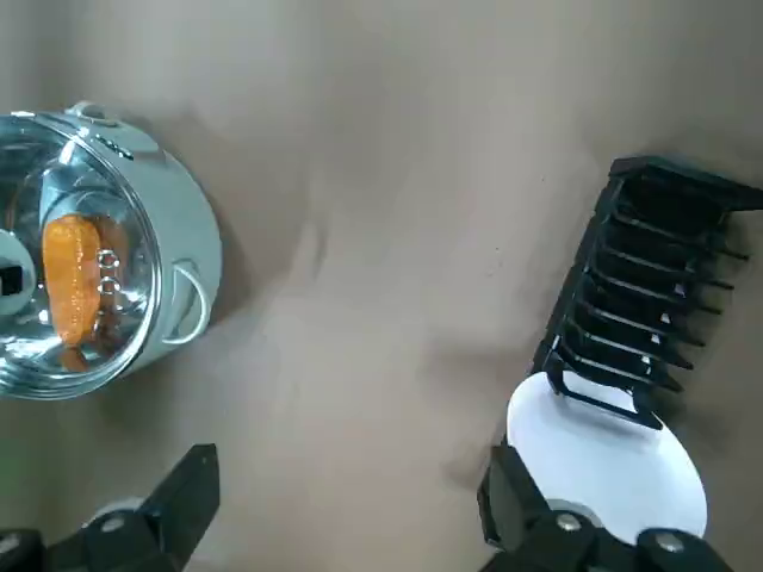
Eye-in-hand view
(1) If you want to line up with the lid located at <78, 243>, is it a left or a right move?
Solution: Left
(2) how far forward must the claw go to be level with the lid located at <78, 243>
(in millimetres)
Solution: 285 mm
(3) To line the tool tip up with the lid located at <78, 243>, do you move up or down in the image?
Solution: Up
